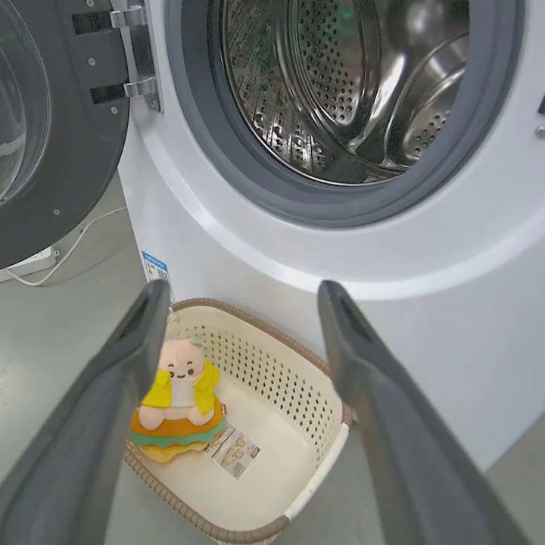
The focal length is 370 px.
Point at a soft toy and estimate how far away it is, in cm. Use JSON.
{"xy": [179, 415], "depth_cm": 49.6}
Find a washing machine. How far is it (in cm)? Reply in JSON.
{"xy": [441, 152], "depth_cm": 29.0}
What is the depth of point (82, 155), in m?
0.456
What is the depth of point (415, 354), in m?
0.390
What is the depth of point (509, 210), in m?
0.279
